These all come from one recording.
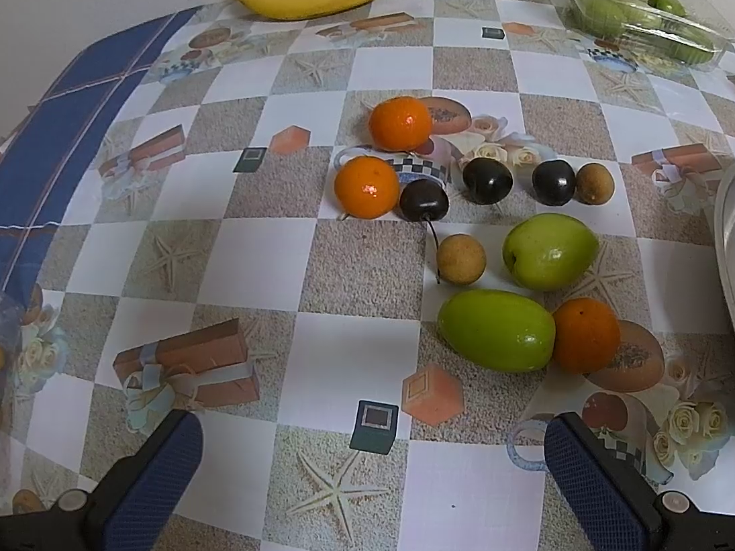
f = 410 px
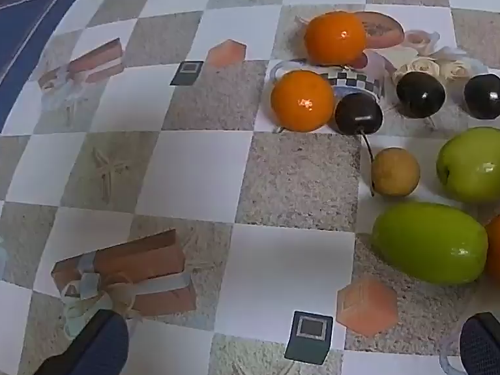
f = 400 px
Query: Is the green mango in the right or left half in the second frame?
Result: Right.
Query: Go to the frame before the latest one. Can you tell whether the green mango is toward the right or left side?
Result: Right.
